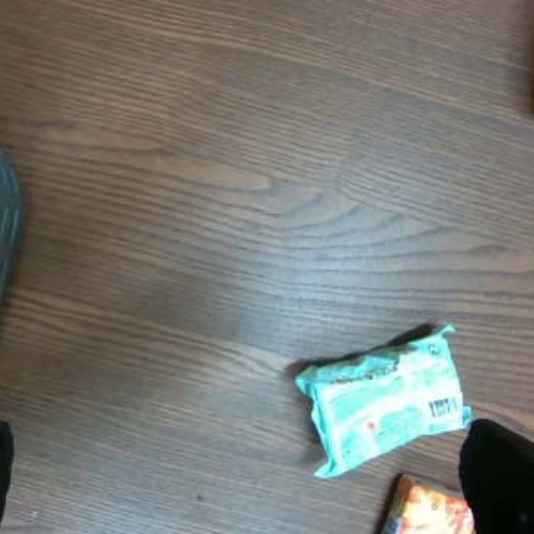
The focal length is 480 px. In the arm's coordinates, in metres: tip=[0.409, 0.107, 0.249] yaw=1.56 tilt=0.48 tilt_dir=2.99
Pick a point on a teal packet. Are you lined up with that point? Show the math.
Teal packet: pixel (387, 393)
Where the gripper would land: (205, 321)
Gap right in the image ≈ 0.127 m
Gap up in the image ≈ -0.048 m
Image right, in the arm's axes = (cos(yaw), sin(yaw)) = (cos(1.56), sin(1.56)) = (0.011, 1.000)
Image up, in the arm's axes = (-sin(yaw), cos(yaw)) = (-1.000, 0.011)
Move = gap right · image right + gap up · image up = 0.127 · (0.011, 1.000) + (-0.048) · (-1.000, 0.011) = (0.049, 0.126) m
Goal = tip + move = (0.409, 0.107) + (0.049, 0.126) = (0.458, 0.233) m
Distance to move = √(0.049² + 0.126²) = 0.135 m
Lined up (within 0.02 m)? 0.135 ≥ 0.02, so no
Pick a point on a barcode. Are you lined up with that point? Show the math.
Barcode: pixel (444, 407)
Where the gripper would land: (205, 321)
Gap right in the image ≈ 0.171 m
Gap up in the image ≈ -0.059 m
Image right, in the arm's axes = (cos(yaw), sin(yaw)) = (cos(1.56), sin(1.56)) = (0.011, 1.000)
Image up, in the arm's axes = (-sin(yaw), cos(yaw)) = (-1.000, 0.011)
Move = gap right · image right + gap up · image up = 0.171 · (0.011, 1.000) + (-0.059) · (-1.000, 0.011) = (0.061, 0.170) m
Goal = tip + move = (0.409, 0.107) + (0.061, 0.170) = (0.470, 0.277) m
Distance to move = √(0.061² + 0.170²) = 0.181 m
Lined up (within 0.02 m)? 0.181 ≥ 0.02, so no
